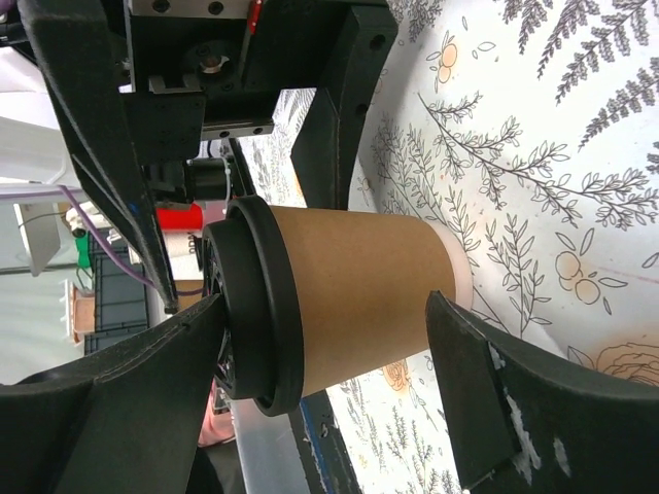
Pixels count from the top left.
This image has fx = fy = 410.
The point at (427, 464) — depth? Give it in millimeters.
Around 221 millimeters.
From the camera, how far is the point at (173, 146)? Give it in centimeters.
About 20.7 centimeters from the camera.
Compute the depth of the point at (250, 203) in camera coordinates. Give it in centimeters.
Looks like 14.5 centimeters.
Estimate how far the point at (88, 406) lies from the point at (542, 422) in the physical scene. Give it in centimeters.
Somewhere around 7.6 centimeters.
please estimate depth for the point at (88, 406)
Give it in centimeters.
Somewhere near 6.5 centimeters.
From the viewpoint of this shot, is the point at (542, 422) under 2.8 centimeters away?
nope
